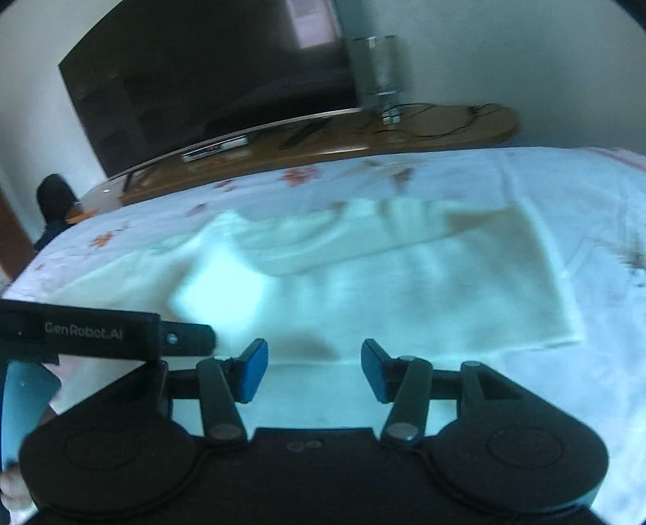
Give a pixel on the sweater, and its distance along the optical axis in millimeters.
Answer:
(403, 282), 229 millimeters

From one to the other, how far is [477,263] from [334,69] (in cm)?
73.0

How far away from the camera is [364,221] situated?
30.0cm

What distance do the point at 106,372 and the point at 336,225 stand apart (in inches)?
10.86

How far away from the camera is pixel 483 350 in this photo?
16.9cm

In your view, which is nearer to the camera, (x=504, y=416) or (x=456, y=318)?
(x=504, y=416)

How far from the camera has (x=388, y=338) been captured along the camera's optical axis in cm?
19.6

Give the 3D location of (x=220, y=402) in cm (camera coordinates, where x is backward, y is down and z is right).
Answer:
(-6.8, 3.2, -2.5)

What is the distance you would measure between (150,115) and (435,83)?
1039 mm

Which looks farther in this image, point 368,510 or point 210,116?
point 210,116

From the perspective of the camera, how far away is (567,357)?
0.144 meters

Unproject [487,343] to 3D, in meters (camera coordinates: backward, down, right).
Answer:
(-0.172, 0.045, 0.112)

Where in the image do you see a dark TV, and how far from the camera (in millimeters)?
(201, 81), 772 millimeters

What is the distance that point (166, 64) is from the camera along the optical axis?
730mm

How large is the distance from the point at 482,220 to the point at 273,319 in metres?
0.213

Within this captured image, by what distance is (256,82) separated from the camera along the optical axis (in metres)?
0.757

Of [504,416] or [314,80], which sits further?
[314,80]

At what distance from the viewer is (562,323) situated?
16.3 centimetres

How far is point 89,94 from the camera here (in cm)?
81.4
